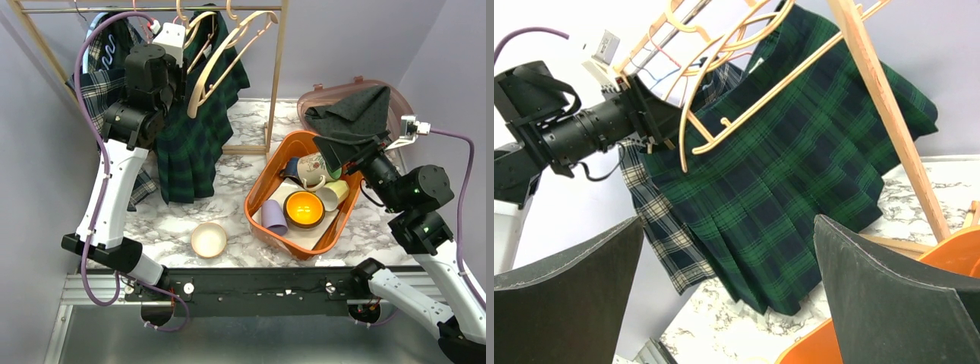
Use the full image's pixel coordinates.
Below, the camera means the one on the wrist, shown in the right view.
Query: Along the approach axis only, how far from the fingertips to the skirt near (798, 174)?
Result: 0.289 m
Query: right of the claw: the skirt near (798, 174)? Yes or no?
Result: Yes
